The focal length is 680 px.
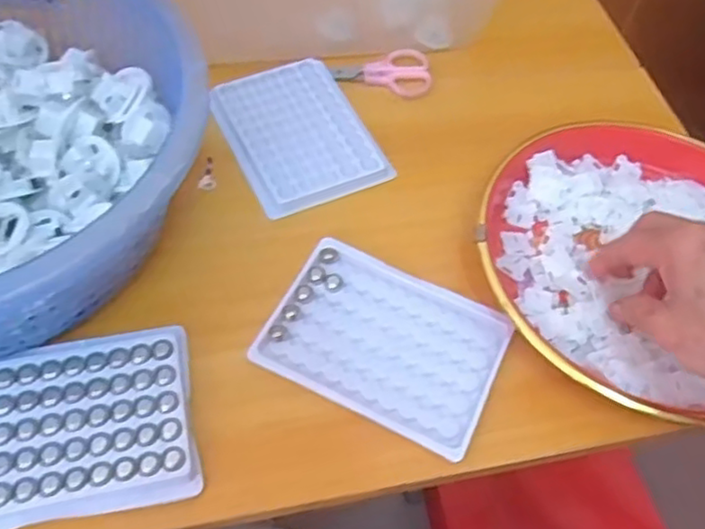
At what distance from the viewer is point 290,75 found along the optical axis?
1.662 feet

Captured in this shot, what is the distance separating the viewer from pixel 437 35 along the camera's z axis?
0.547 meters

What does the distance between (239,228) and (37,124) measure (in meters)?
0.137

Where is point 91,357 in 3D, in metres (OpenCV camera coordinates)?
(-0.141, 0.050, 0.366)

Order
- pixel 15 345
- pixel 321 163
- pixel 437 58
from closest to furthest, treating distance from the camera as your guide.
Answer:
pixel 15 345 → pixel 321 163 → pixel 437 58

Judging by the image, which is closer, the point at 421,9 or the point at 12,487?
the point at 12,487

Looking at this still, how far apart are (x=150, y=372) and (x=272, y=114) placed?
21.2 cm

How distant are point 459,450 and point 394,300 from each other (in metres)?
0.100

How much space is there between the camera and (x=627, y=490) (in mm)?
800

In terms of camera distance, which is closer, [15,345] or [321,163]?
[15,345]

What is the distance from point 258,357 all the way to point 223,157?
157mm

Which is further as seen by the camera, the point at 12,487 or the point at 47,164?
the point at 47,164

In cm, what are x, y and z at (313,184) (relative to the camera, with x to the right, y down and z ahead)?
(-2.6, -5.3, 45.3)

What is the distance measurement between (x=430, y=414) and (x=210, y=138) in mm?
242

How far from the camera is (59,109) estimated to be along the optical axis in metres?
0.384

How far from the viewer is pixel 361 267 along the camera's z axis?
419mm

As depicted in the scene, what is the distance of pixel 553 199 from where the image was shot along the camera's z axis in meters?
0.454

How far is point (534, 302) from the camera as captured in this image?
41.2 cm

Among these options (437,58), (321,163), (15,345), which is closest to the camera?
(15,345)

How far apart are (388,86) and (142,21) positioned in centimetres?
19.1

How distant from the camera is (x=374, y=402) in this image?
0.372 metres

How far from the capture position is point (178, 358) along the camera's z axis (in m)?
0.369

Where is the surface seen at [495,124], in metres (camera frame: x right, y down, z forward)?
(0.108, -0.106, 0.512)
